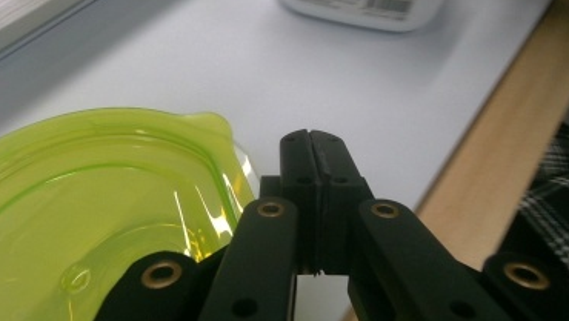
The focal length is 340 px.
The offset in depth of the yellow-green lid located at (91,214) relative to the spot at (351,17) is -58 millimetres.
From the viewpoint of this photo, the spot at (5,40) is 193 millimetres away.
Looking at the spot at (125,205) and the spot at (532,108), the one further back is the spot at (532,108).
